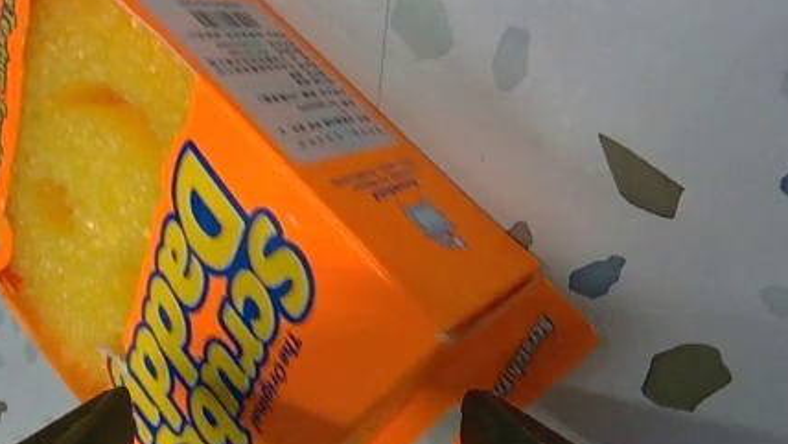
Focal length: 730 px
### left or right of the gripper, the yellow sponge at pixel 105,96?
Relative to the gripper, the yellow sponge at pixel 105,96 is on the left.

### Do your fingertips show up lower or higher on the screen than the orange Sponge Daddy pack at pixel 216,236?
The fingertips are lower in the photo.

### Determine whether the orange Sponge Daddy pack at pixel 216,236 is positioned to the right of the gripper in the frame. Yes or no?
No

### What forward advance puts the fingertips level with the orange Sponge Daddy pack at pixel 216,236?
Looking down the gripper's axis, the fingertips are behind the orange Sponge Daddy pack at pixel 216,236 by 2.1 cm.

